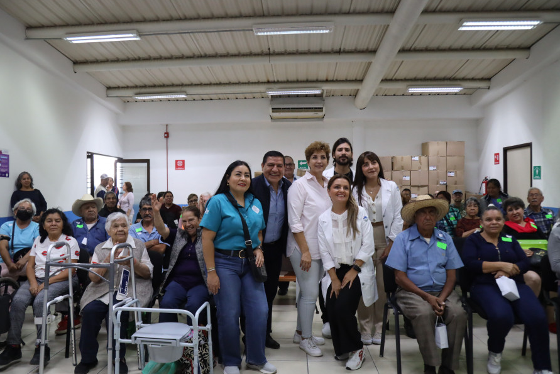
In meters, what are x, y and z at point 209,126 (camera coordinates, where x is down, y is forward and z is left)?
(-1.68, 10.07, 1.96)

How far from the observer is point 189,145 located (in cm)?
1007

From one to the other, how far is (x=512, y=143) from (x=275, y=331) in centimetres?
708

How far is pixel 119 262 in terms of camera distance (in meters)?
2.62

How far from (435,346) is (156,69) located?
285 inches

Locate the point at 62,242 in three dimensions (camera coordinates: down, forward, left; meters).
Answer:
(0.43, 2.76, 1.69)

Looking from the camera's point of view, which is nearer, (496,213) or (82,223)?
(496,213)

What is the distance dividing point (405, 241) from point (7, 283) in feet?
11.0

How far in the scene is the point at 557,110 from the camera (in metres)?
6.39

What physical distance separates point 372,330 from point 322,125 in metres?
7.27

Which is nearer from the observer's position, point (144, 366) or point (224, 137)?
point (144, 366)

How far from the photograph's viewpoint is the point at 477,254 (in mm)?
2933

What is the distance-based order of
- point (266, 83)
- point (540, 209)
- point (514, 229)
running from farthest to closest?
point (266, 83) > point (540, 209) > point (514, 229)

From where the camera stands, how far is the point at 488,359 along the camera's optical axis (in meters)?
2.86

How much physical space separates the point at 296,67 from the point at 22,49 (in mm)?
4912

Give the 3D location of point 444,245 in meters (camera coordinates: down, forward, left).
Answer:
(0.44, 2.78, -1.23)

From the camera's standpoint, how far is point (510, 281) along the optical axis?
2.75 meters

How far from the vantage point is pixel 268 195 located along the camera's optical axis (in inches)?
123

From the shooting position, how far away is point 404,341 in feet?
10.9

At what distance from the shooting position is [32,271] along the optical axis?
3.12 metres

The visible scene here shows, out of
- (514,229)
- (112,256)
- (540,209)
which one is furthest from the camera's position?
(540,209)

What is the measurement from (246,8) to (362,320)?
456 centimetres

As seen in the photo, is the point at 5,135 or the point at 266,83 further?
the point at 266,83
